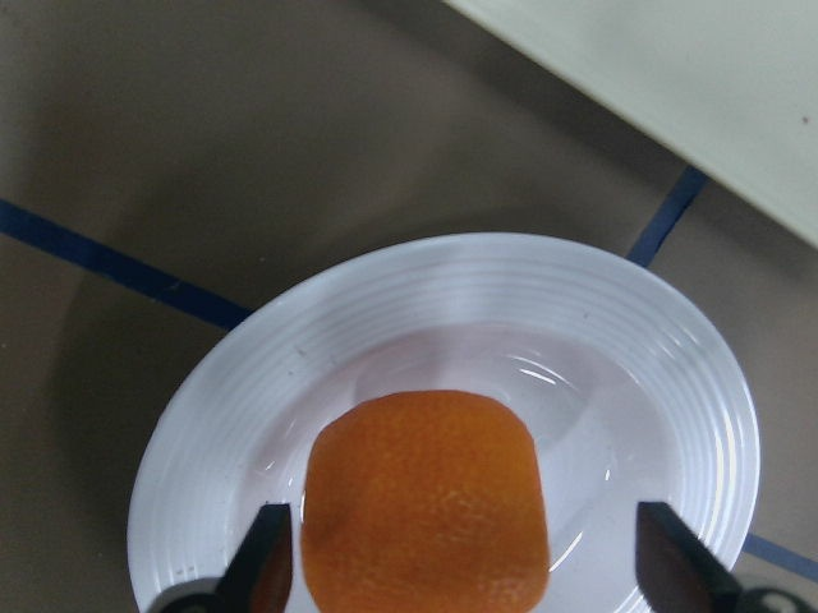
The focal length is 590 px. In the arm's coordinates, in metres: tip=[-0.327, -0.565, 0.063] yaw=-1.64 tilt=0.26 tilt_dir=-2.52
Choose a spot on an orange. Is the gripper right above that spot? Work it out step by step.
Orange: pixel (424, 510)
Going straight down, the gripper lands at: (458, 521)
Error right in the image ≈ -0.010 m
Error up in the image ≈ 0.006 m
Image right, in the arm's axes = (cos(yaw), sin(yaw)) = (cos(-1.64), sin(-1.64)) = (-0.069, -0.998)
Image up, in the arm's axes = (-sin(yaw), cos(yaw)) = (0.998, -0.069)
Move = error right × image right + error up × image up = -0.010 × (-0.069, -0.998) + 0.006 × (0.998, -0.069) = (0.007, 0.010) m
Goal = tip + move = (-0.327, -0.565) + (0.007, 0.010) = (-0.320, -0.555) m
Length of the move = √(0.007² + 0.010²) = 0.012 m
Lined up (within 0.02 m)? 0.012 < 0.02, so yes
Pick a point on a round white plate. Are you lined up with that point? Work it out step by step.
Round white plate: pixel (623, 382)
Going straight down, the gripper lands at: (458, 521)
Error right in the image ≈ 0.069 m
Error up in the image ≈ 0.014 m
Image right, in the arm's axes = (cos(yaw), sin(yaw)) = (cos(-1.64), sin(-1.64)) = (-0.069, -0.998)
Image up, in the arm's axes = (-sin(yaw), cos(yaw)) = (0.998, -0.069)
Move = error right × image right + error up × image up = 0.069 × (-0.069, -0.998) + 0.014 × (0.998, -0.069) = (0.009, -0.070) m
Goal = tip + move = (-0.327, -0.565) + (0.009, -0.070) = (-0.318, -0.635) m
Length of the move = √(0.009² + (-0.070)²) = 0.071 m
Lined up (within 0.02 m)? 0.071 ≥ 0.02, so no
